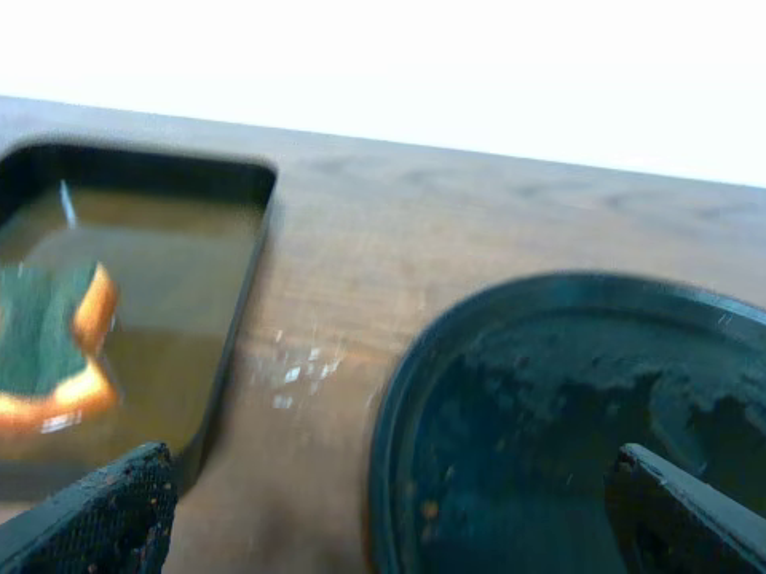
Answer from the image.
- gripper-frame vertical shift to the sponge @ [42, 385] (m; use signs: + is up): -0.068
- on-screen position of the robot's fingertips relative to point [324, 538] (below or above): above
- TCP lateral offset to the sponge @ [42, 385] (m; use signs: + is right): -0.156
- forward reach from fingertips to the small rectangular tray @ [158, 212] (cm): 30.1
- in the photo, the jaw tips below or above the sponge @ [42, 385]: below
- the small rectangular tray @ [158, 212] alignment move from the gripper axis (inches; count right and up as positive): [-6.9, -1.9]
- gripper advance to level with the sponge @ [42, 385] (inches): 4.6
